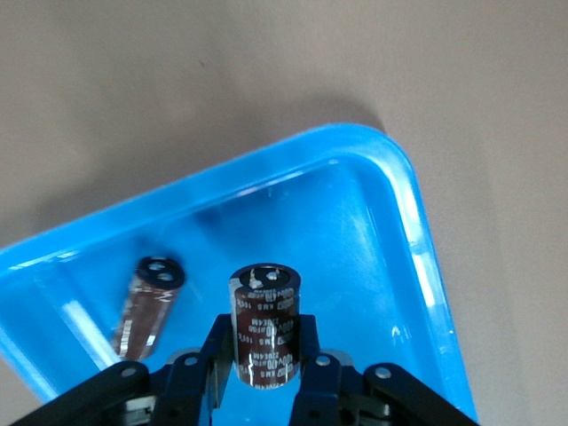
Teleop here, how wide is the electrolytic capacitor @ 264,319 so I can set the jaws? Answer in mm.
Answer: I'd say 27 millimeters.
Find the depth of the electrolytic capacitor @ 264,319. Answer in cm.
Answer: Its depth is about 13.7 centimeters.
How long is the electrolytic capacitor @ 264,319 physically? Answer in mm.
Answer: 53 millimeters end to end.
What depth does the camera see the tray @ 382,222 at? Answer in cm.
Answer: 18.4 centimeters, roughly.
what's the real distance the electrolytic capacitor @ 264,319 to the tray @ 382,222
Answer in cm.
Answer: It's about 8.5 centimeters.
